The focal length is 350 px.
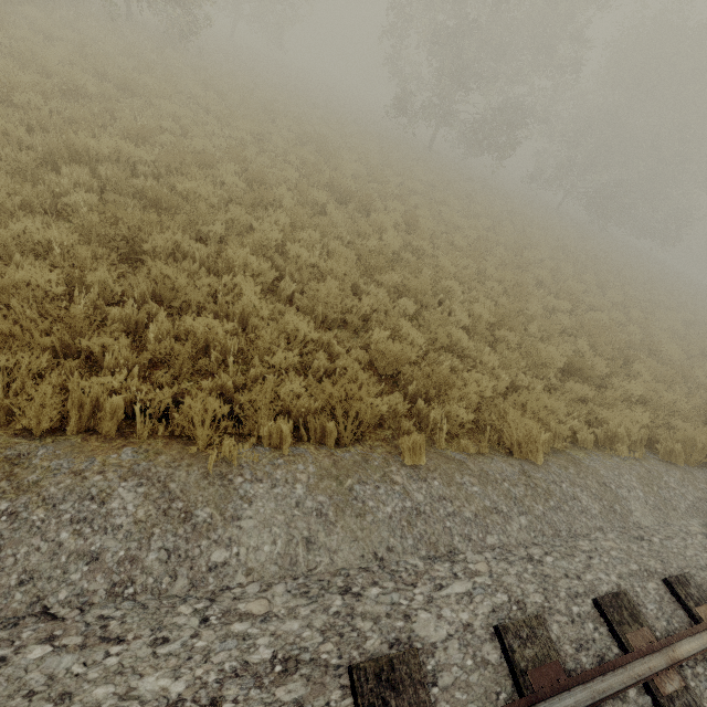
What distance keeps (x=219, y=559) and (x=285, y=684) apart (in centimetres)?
83

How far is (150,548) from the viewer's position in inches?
92.1

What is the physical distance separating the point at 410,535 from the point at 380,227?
333 inches

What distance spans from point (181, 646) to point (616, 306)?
55.2 ft

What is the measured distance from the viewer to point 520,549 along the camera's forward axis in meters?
3.46

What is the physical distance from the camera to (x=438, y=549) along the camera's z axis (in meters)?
3.15

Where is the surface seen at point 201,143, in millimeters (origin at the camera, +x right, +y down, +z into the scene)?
(-3911, -5418, 9102)

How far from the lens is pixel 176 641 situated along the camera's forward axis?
1979 mm

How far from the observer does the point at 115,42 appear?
13484 millimetres

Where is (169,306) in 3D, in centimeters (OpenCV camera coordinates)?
(-252, -64, 485)

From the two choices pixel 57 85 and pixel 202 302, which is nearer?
pixel 202 302

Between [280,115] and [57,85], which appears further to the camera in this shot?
[280,115]

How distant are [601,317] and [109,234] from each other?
13.2 metres

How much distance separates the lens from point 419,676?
7.29 feet

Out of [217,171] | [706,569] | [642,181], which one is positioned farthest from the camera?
[642,181]

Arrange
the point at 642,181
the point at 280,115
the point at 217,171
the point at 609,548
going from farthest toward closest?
the point at 642,181, the point at 280,115, the point at 217,171, the point at 609,548

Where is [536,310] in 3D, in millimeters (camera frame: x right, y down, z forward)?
(5164, -1201, 9984)

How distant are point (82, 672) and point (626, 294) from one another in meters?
20.6

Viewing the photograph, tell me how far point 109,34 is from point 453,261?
16230 millimetres

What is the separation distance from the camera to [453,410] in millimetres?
4891

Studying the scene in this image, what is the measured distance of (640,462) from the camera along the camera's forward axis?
5895mm

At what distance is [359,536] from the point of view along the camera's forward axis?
2.96 meters

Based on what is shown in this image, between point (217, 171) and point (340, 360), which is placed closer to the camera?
point (340, 360)
